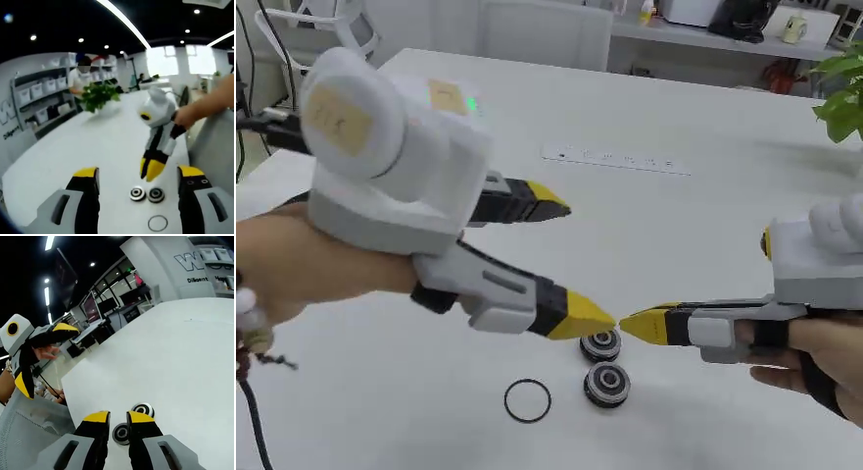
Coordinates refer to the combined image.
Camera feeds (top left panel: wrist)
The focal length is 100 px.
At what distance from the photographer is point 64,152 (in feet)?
1.683

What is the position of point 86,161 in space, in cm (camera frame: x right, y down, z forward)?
(-13.8, 18.7, 40.9)

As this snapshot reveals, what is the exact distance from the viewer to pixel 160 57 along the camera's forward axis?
4.084 m

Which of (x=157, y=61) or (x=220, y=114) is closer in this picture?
(x=220, y=114)

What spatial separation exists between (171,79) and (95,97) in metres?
4.626

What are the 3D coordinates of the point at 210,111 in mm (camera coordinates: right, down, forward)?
(235, -18, 184)

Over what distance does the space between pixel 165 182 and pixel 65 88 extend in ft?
8.093

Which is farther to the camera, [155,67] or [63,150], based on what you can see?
[155,67]

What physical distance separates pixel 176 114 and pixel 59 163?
21.25 inches

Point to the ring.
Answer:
(157, 223)

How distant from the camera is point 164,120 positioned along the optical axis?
0.198 meters

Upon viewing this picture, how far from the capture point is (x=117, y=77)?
4628mm

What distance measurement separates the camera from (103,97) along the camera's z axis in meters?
0.816

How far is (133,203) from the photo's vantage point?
0.195m

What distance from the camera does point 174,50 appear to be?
3628mm

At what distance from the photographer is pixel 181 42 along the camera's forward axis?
3.189 m

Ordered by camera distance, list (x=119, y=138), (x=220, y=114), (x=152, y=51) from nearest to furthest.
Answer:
(x=220, y=114), (x=119, y=138), (x=152, y=51)

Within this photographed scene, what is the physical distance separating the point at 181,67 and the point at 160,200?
5223 millimetres
